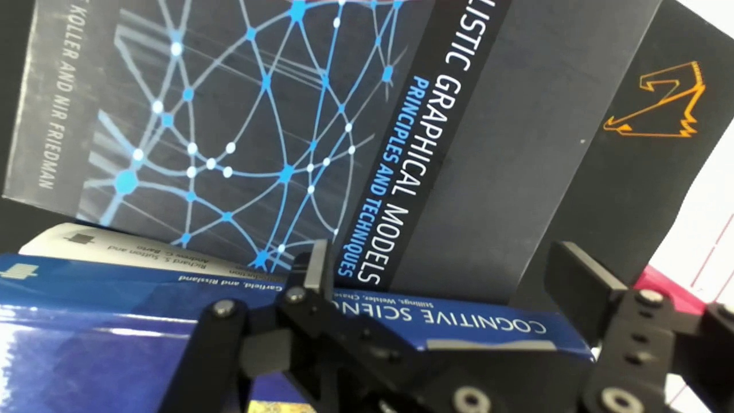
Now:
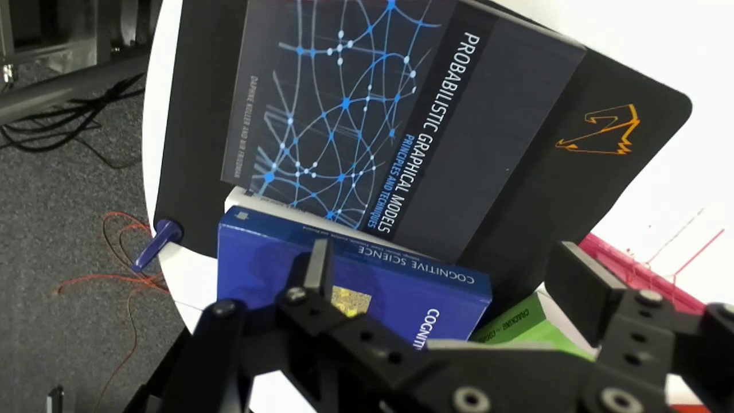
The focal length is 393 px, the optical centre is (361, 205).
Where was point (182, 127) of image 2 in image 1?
out of view
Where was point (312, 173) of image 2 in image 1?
[224, 168]
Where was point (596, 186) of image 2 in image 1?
[656, 188]
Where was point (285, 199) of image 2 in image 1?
[163, 232]
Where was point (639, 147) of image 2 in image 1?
[704, 127]
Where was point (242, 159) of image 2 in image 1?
[60, 144]
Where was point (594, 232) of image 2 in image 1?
[657, 263]
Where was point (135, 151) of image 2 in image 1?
out of view
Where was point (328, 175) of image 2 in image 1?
[258, 170]
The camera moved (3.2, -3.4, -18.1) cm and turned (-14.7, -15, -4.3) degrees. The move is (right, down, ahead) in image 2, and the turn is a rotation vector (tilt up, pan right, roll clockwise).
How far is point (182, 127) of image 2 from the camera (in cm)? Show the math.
Same point in image 1: out of view, so can't triangulate
Depth ≈ 39.6 cm
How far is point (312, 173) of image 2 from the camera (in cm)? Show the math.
Same point in image 1: (224, 168)
Lens distortion: small
Corrected for the turn = (224, 168) rotated by (14.7, 15, 4.3) degrees = (335, 59)
Parallax in y = 59 − 173 = -114 px
Pixels from centre = 59 − 205 = -146 px
Depth = (focal length × move down − pixels from centre × move ahead) / parallax = (393 × (-3.4) − (-146) × (-18.1)) / (-114) = (-1336.2 − 2642.6) / (-114) = -3978.8 / (-114) = 34.9 cm
